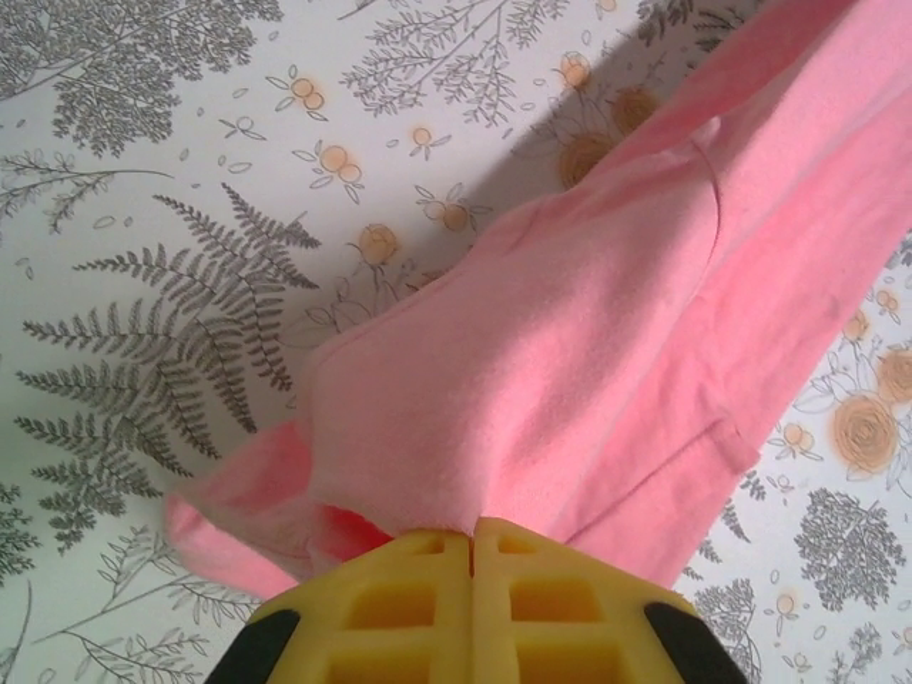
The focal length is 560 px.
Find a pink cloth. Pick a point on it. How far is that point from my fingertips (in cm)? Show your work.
Where the fingertips would meet: at (471, 546), depth: about 9.4 cm
Pink cloth: at (634, 441), depth: about 25.2 cm
Ahead = object depth - fingertip depth = 25.2 - 9.4 = 15.8 cm
Right of the fingertips: about 7.7 cm
Down from the fingertips: about 1.0 cm
Total distance = sqrt(ahead^2 + right^2 + down^2) = sqrt(15.8^2 + 7.7^2 + 1.0^2) = 17.6 cm
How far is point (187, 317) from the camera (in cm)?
23.1
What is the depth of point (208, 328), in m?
0.231
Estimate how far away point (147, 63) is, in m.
0.243
